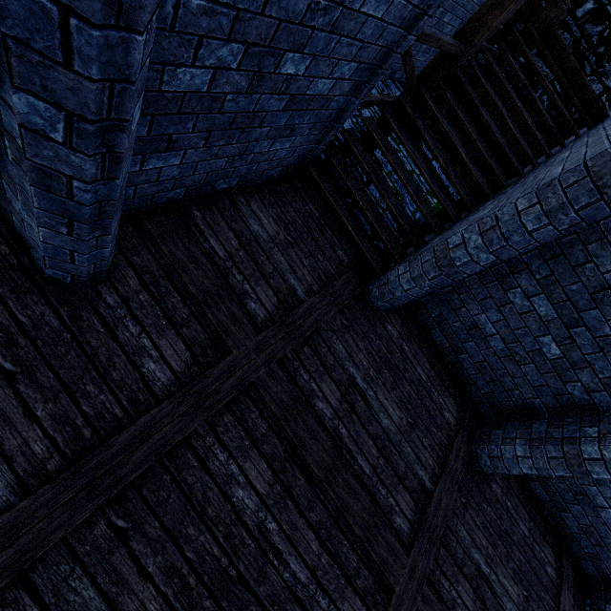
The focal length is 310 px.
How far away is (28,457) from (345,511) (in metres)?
2.76

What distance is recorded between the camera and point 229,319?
3.18 meters

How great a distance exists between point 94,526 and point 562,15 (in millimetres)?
9575

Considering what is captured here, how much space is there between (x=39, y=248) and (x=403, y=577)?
454 cm

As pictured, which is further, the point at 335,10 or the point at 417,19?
the point at 417,19

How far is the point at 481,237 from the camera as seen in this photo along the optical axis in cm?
328

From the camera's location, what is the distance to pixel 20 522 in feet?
6.22

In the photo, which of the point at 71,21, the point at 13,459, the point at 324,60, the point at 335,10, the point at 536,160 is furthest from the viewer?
the point at 536,160

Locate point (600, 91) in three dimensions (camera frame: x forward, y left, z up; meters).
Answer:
(7.51, -7.24, 5.27)

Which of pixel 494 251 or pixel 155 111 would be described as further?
pixel 494 251

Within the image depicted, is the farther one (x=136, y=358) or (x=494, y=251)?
(x=494, y=251)

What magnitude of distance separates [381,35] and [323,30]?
0.86m

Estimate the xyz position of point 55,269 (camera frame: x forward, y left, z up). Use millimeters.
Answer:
(2258, 1845, 265)

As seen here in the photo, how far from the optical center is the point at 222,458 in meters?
2.71

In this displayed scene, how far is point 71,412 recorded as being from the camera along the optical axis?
2.23 m

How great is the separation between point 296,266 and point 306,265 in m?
0.19

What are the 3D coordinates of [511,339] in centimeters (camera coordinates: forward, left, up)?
(435, -293, -48)

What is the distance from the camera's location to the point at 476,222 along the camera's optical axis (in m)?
3.49

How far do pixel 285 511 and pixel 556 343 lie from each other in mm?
3934

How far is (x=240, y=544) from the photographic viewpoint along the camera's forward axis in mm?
2553

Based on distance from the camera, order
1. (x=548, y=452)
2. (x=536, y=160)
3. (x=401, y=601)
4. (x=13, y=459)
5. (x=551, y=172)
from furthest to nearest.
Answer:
(x=536, y=160), (x=548, y=452), (x=551, y=172), (x=401, y=601), (x=13, y=459)

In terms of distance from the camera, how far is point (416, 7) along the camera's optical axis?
277cm

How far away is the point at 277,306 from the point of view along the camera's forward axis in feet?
11.9
